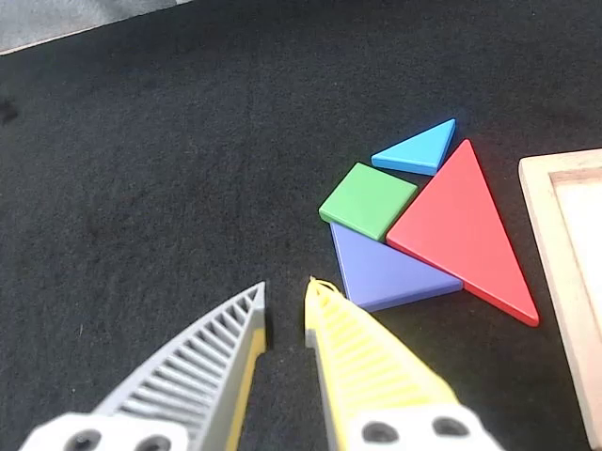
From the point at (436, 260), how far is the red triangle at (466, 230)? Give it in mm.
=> About 20 millimeters
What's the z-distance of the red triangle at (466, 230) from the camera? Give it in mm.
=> About 188 millimeters
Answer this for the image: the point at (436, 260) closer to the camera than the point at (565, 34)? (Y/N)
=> Y
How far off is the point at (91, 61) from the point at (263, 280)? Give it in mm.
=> About 276 millimeters
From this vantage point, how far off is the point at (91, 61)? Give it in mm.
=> About 367 millimeters
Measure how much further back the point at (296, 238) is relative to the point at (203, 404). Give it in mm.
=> About 139 millimeters
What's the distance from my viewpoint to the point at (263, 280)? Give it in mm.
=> About 212 millimeters
